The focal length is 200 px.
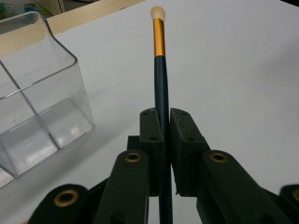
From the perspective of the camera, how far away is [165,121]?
93 millimetres

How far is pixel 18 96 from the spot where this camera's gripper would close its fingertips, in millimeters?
93

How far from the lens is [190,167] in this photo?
3.02 inches

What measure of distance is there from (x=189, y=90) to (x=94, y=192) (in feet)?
0.688

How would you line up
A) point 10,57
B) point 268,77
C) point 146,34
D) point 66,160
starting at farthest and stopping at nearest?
point 146,34
point 268,77
point 66,160
point 10,57

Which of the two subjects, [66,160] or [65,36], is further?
[65,36]

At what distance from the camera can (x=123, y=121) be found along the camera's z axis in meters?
0.219

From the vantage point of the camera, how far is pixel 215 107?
240 millimetres

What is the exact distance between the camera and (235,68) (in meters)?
0.290

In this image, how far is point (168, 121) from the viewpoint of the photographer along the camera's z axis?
0.311 feet

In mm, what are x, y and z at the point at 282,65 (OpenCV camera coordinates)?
(199, -71, 303)

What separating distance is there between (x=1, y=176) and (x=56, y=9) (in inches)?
69.61

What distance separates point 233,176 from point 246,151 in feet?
0.537

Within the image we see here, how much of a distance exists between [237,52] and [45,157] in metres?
0.299

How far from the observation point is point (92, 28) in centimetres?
32.9

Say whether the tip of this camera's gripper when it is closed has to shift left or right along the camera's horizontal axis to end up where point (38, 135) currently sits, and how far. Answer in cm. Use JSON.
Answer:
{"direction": "left", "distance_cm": 9.6}

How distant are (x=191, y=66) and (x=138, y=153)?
0.236 metres

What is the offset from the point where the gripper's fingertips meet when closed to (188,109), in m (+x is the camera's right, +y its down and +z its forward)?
(0.036, -0.009, 0.123)

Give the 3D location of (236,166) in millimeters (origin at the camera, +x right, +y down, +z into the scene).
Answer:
(28, 18, 65)

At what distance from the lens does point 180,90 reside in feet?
0.832

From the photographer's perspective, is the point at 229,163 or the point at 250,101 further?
the point at 250,101

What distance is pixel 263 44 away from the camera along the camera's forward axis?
13.19 inches

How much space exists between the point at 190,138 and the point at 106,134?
142 mm

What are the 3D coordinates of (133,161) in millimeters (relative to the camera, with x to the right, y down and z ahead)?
(-5, 17, 68)

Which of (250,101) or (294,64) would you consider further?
(294,64)

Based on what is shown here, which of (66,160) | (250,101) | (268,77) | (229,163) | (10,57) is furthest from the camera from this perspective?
(268,77)

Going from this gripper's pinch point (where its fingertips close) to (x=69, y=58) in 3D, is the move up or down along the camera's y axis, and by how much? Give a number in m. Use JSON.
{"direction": "up", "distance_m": 0.047}
